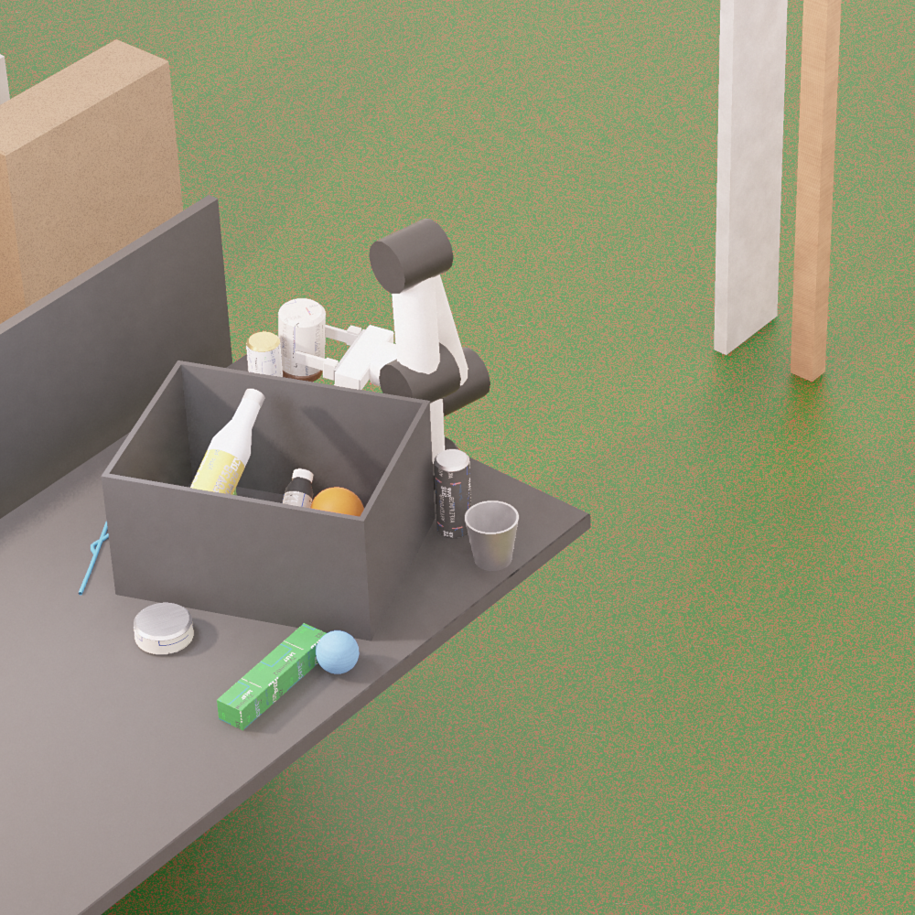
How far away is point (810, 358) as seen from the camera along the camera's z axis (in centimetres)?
632.1

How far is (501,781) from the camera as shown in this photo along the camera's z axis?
5.466 meters

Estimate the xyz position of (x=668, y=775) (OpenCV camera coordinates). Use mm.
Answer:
(353, 532, 5466)

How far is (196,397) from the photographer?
4.953 m

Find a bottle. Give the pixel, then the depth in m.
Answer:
(230, 448), 4.775 m

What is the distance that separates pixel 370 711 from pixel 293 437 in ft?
2.722

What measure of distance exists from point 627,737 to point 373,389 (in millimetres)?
1128

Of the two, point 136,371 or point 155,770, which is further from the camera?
point 136,371

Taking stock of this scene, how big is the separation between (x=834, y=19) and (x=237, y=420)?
165.0 centimetres

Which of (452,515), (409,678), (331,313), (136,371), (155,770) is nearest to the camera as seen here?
(155,770)

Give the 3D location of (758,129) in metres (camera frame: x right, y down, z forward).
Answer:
(0.572, -0.622, 6.203)

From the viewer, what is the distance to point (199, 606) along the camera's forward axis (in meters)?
4.797

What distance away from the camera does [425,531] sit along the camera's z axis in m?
4.921

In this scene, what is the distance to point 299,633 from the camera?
15.395 feet

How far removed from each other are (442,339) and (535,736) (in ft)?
2.930

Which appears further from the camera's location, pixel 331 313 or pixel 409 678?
pixel 331 313

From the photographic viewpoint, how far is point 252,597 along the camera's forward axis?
4.754 meters

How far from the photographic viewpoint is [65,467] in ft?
16.914

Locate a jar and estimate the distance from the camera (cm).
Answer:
[301, 337], 513.7 cm
